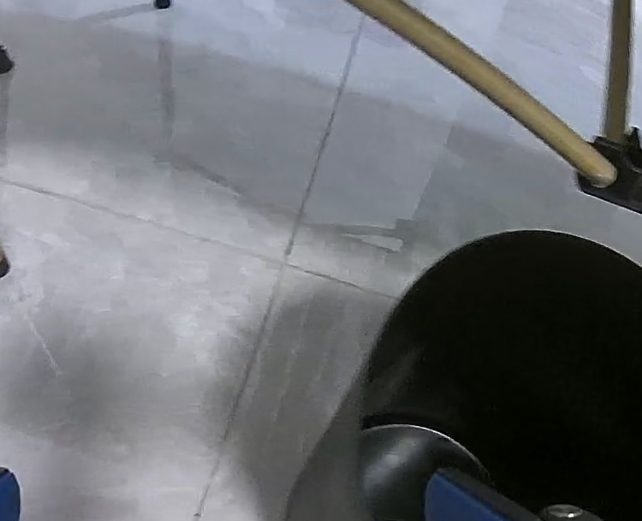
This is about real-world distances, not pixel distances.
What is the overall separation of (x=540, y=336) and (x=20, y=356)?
0.417m

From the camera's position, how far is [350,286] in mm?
598

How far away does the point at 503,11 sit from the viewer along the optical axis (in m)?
0.894

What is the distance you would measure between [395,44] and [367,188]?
9.86 inches

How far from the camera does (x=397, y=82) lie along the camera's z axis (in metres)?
0.759

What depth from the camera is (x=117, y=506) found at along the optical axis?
1.498ft

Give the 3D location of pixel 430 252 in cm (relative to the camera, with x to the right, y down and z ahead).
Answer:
(11.0, -0.9, 63.4)

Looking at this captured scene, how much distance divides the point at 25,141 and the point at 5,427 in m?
0.315

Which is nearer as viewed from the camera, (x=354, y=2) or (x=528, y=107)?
(x=354, y=2)

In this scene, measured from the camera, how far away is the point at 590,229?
0.695 meters

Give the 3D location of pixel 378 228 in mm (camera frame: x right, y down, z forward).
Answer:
(58, -32, 638)

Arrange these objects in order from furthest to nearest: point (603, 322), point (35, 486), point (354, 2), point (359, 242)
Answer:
point (359, 242)
point (35, 486)
point (603, 322)
point (354, 2)

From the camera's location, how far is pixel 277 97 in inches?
27.94

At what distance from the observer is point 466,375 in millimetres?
436

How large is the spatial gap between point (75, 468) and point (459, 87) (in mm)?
618

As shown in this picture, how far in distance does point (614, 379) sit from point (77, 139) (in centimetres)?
55.3

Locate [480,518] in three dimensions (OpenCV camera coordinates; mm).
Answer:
(32, 48, 112)

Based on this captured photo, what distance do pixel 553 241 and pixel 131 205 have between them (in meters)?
0.421

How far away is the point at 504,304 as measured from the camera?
35.5 centimetres

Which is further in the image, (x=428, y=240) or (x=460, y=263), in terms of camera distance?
(x=428, y=240)

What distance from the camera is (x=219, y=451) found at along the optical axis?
49.7 cm

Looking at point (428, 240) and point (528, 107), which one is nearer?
point (528, 107)

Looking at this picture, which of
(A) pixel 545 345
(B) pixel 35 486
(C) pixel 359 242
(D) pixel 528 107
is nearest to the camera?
(D) pixel 528 107
